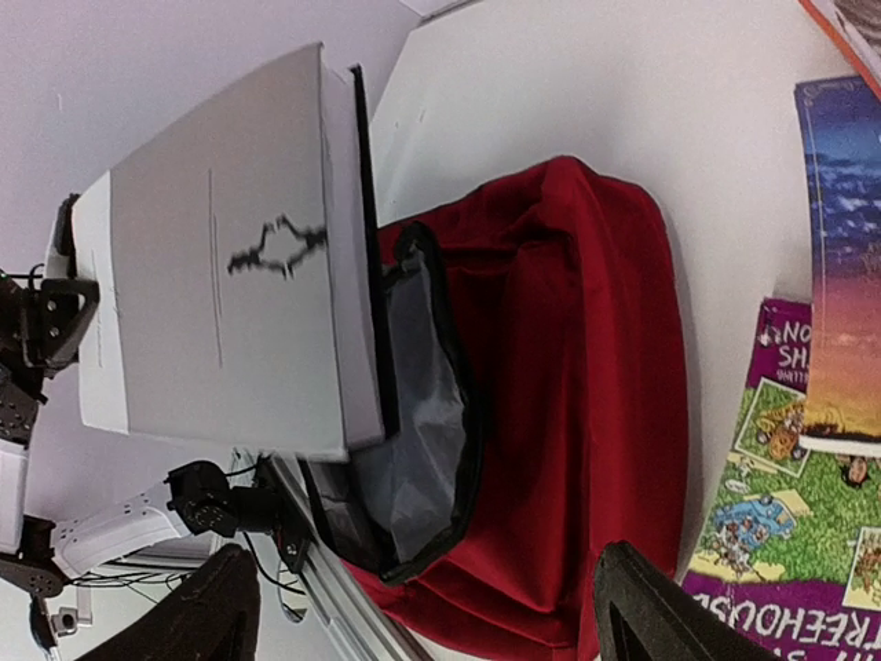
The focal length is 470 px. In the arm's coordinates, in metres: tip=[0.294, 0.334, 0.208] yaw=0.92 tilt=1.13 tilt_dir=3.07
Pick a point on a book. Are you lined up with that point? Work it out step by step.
Book: at (227, 244)
Spot straight below the gripper: (713, 516)
Error right in the picture ≈ -0.107 m
Error up in the picture ≈ 0.124 m
Picture right, in the arm's axes = (cos(yaw), sin(yaw)) = (cos(0.92), sin(0.92)) = (0.606, 0.796)
Picture up, in the arm's axes = (-sin(yaw), cos(yaw)) = (-0.796, 0.606)
Move = error right · picture right + error up · picture up = -0.107 · (0.606, 0.796) + 0.124 · (-0.796, 0.606) = (-0.164, -0.010) m
Target = tip + move = (0.294, 0.334) + (-0.164, -0.010) = (0.130, 0.324) m
Length of the move = √((-0.164)² + (-0.010)²) = 0.164 m
Lined up (within 0.02 m)? 0.164 ≥ 0.02, so no
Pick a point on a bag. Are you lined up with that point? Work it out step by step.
Bag: at (393, 508)
Spot straight below the gripper: (713, 516)
Error right in the picture ≈ -0.219 m
Error up in the picture ≈ 0.020 m
Picture right, in the arm's axes = (cos(yaw), sin(yaw)) = (cos(0.92), sin(0.92)) = (0.606, 0.796)
Picture up, in the arm's axes = (-sin(yaw), cos(yaw)) = (-0.796, 0.606)
Move = error right · picture right + error up · picture up = -0.219 · (0.606, 0.796) + 0.020 · (-0.796, 0.606) = (-0.149, -0.162) m
Target = tip + move = (0.294, 0.334) + (-0.149, -0.162) = (0.145, 0.172) m
Length of the move = √((-0.149)² + (-0.162)²) = 0.220 m
Lined up (within 0.02 m)? 0.220 ≥ 0.02, so no
